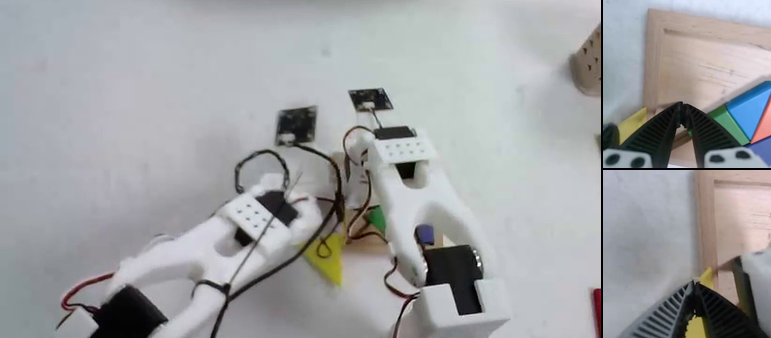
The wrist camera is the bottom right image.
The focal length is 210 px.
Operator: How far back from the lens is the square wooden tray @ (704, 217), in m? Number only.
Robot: 0.14
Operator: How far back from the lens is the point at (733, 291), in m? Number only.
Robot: 0.15
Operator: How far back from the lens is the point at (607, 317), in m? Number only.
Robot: 0.13
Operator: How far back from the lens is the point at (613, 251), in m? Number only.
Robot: 0.13
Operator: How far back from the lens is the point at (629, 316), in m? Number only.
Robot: 0.14
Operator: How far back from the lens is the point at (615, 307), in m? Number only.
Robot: 0.13
